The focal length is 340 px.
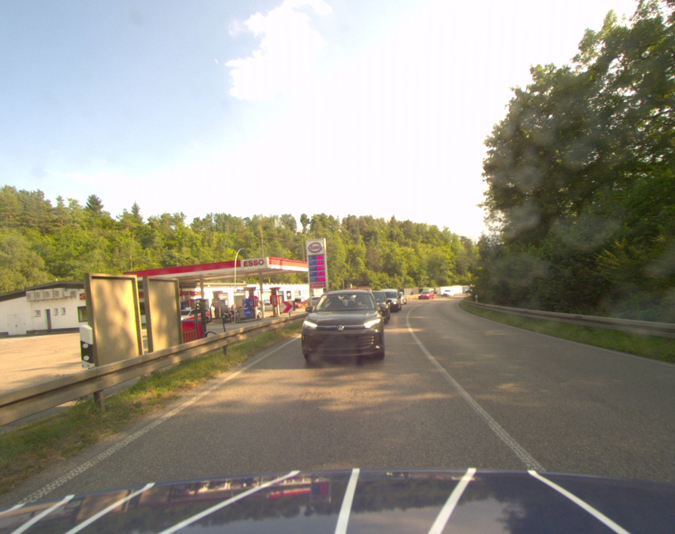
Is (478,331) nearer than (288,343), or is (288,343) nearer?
(288,343)

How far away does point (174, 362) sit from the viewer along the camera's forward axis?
6355mm

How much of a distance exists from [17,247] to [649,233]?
88994 millimetres

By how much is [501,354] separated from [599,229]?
10.6 m

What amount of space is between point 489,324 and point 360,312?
9.92 meters

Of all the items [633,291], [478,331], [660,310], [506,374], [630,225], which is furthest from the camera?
[630,225]

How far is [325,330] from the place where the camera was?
705 cm

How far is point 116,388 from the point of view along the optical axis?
15.8 ft

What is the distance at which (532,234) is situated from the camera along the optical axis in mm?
25635

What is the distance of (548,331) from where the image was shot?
37.6 ft

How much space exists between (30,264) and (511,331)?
8542 centimetres

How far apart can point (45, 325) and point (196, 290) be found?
46.4 feet

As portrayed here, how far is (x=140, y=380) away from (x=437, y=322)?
49.7 ft

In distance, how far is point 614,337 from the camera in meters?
8.78

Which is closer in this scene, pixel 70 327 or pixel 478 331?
pixel 478 331

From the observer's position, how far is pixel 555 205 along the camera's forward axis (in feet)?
75.7

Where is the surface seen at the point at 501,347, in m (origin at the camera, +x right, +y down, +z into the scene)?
(4.69, 2.30, 9.30)

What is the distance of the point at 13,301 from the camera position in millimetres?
35386

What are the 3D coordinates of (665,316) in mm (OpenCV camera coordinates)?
(9174, 1385, 8923)

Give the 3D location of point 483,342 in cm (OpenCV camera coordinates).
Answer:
(465, 238, 1036)

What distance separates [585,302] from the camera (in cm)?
1386

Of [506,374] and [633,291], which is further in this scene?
[633,291]

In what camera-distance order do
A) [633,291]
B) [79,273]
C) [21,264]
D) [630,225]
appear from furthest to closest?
[79,273], [21,264], [630,225], [633,291]
